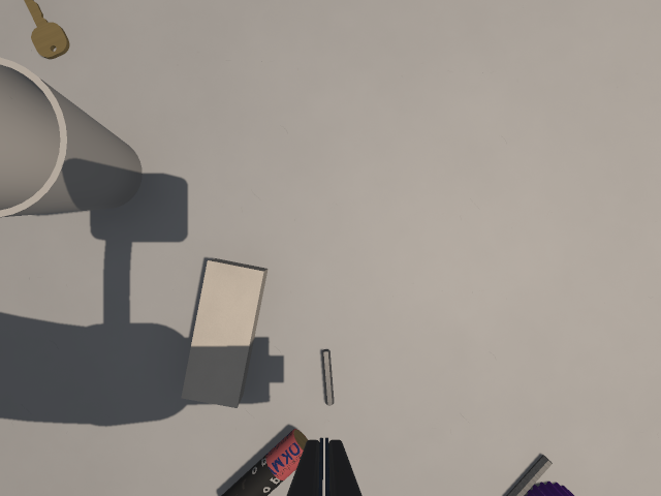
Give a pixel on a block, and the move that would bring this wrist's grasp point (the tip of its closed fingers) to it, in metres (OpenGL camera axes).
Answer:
(224, 333), offset (-0.068, 0.031, -0.089)

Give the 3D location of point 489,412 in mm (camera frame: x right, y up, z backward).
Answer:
(117, -122, -282)

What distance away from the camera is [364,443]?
0.918 ft

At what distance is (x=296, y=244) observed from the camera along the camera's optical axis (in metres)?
0.273

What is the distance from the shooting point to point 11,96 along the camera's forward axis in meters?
0.197

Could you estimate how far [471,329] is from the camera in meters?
0.279

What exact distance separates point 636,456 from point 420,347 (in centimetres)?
18.5

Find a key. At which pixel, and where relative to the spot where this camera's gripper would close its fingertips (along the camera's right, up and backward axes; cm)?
[46, 34], offset (-19.1, 23.3, -9.6)

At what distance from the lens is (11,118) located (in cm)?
20.9

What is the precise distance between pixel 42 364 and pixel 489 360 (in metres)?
0.321

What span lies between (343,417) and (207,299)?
0.430ft

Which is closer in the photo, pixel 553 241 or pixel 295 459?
pixel 295 459

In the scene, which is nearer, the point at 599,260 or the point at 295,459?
the point at 295,459

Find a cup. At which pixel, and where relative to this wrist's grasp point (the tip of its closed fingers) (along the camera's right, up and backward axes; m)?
(35,148), offset (-0.178, 0.149, -0.069)

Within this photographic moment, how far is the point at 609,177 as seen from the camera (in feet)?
0.915

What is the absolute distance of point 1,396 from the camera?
27.0cm

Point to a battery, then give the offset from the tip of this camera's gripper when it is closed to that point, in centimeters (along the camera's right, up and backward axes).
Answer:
[271,467], offset (-3.8, -6.1, -9.4)

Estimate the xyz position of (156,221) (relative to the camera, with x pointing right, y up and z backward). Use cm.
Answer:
(-12.3, 1.9, -26.9)

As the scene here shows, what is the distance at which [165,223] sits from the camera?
270mm

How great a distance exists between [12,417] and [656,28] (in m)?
0.541
